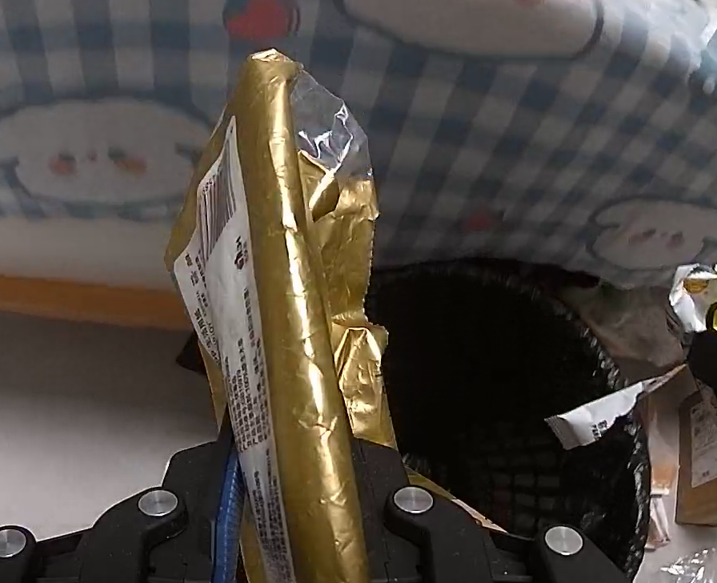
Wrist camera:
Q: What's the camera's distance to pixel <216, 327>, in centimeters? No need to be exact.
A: about 10 cm
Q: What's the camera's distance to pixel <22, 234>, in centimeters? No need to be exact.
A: about 29 cm
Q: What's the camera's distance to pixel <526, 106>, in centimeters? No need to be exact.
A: about 19 cm
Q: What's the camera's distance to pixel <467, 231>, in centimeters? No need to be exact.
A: about 26 cm
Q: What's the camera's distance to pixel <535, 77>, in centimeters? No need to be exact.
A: about 18 cm
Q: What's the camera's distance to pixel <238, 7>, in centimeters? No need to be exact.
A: about 15 cm
